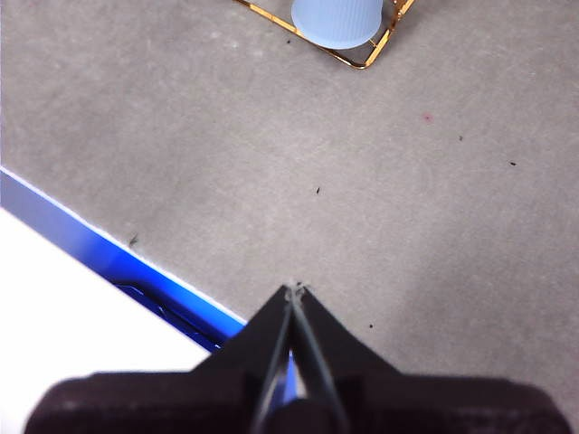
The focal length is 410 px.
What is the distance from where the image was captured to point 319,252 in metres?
0.346

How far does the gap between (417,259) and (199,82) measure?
260 mm

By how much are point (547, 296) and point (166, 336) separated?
31.4cm

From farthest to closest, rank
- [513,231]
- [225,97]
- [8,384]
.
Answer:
[225,97], [513,231], [8,384]

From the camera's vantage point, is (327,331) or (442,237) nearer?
(327,331)

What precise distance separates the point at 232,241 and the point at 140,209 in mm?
84

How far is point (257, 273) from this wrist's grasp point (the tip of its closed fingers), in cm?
20.8

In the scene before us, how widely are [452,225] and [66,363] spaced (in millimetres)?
330

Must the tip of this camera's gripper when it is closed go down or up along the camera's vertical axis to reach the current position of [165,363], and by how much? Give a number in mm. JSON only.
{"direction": "down", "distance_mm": 86}

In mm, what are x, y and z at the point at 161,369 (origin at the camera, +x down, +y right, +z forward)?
(115, -101, 307)

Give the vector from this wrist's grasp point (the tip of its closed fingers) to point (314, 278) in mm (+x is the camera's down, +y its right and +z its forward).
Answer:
(27, 15, 205)

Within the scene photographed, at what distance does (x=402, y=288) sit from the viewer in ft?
1.115

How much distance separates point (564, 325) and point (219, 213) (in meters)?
0.302

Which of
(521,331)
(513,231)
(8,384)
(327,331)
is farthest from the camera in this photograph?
(513,231)

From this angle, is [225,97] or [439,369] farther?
[225,97]

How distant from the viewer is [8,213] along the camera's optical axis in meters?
0.342

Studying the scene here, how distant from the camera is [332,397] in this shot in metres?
0.075

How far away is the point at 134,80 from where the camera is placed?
388 millimetres

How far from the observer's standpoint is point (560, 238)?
0.362m

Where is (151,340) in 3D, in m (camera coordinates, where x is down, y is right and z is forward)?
(0.096, -0.112, 0.315)

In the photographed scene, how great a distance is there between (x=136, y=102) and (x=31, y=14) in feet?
0.497

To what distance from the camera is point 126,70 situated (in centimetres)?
39.1

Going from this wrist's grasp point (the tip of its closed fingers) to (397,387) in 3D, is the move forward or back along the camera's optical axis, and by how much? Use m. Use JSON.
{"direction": "back", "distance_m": 0.077}

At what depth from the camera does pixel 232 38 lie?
1.350ft

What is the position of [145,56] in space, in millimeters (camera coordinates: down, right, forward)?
(-155, -147, 398)

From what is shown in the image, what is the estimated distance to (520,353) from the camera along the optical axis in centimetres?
32.8

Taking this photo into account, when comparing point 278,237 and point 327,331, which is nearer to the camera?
point 327,331
